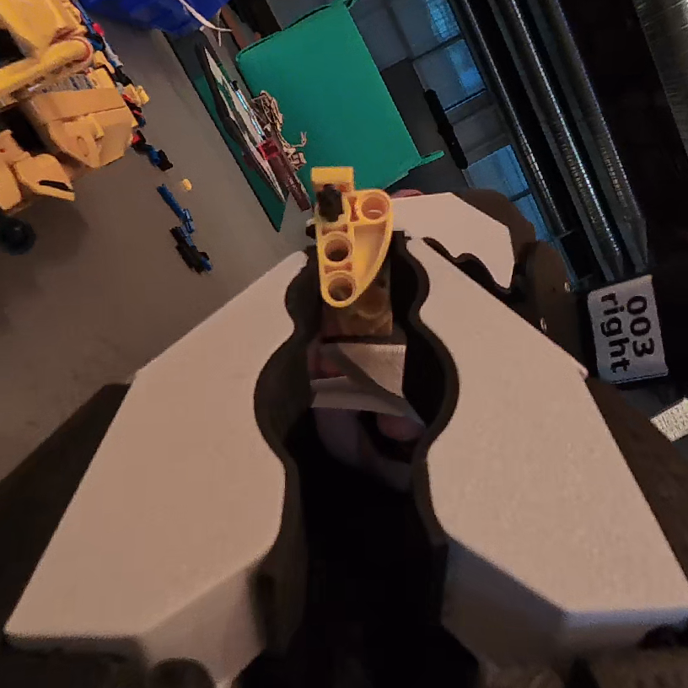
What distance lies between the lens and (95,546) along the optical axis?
74 mm

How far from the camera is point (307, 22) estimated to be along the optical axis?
4.553ft

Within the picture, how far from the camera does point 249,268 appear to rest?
578 millimetres

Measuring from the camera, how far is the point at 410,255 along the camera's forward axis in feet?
0.405

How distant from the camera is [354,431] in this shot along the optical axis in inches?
10.73

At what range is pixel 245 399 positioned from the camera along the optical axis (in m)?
0.092

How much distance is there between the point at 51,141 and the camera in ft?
0.606
